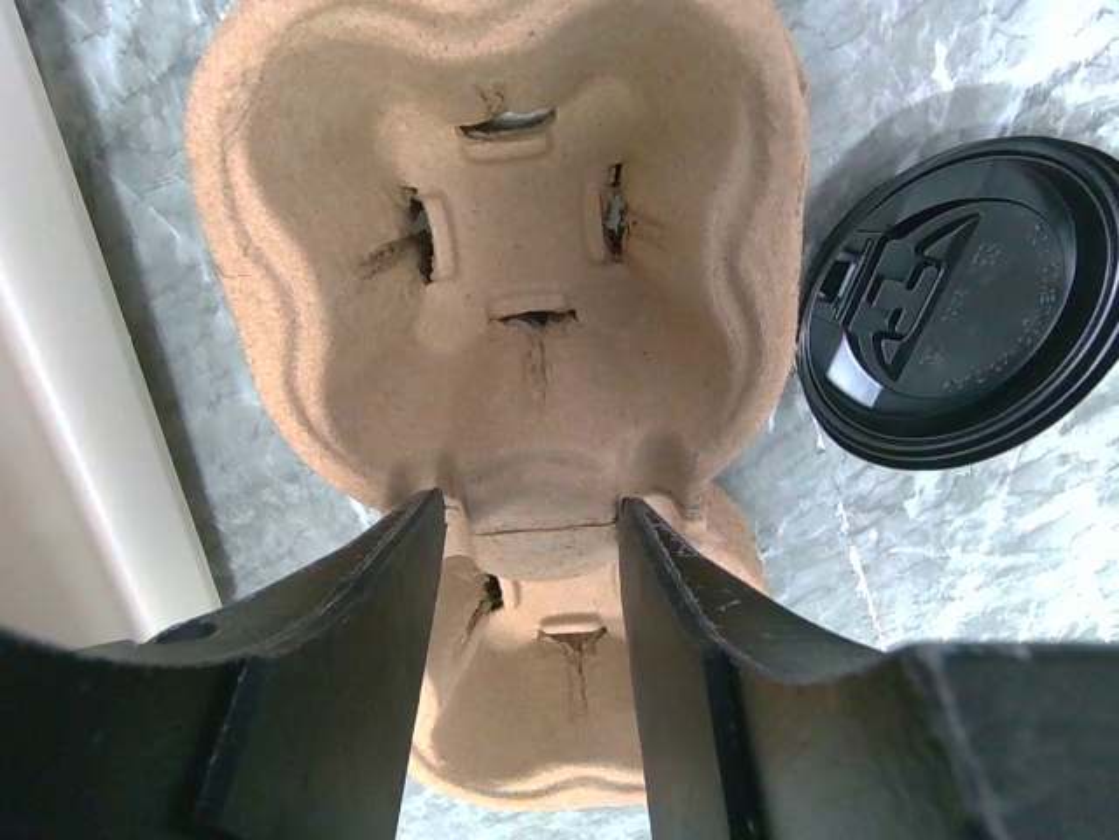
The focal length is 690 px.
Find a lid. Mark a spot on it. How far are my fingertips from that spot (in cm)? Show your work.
Where the fingertips would meet: pixel (530, 506), depth ≈ 14.9 cm
Lid: pixel (962, 307), depth ≈ 19.1 cm
Ahead = object depth - fingertip depth = 19.1 - 14.9 = 4.2 cm
Right of the fingertips ≈ 12.0 cm
Down from the fingertips ≈ -5.1 cm
Distance = √(ahead² + right² + down²) = √(4.2² + 12.0² + (-5.1)²) = 13.7 cm
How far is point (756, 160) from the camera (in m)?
0.11
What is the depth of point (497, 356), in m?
0.16
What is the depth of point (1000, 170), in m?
0.17
